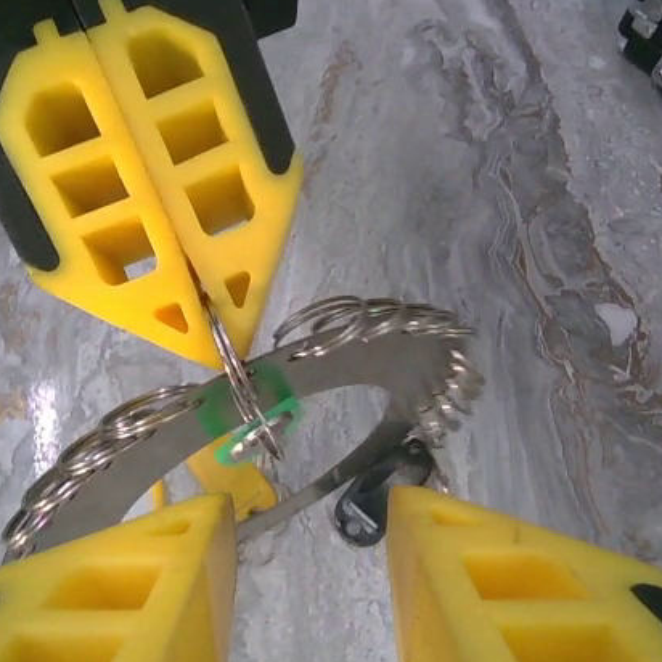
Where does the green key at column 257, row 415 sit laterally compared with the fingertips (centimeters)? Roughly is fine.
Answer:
1 cm to the left
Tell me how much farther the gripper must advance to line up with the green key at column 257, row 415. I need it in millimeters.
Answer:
31 mm
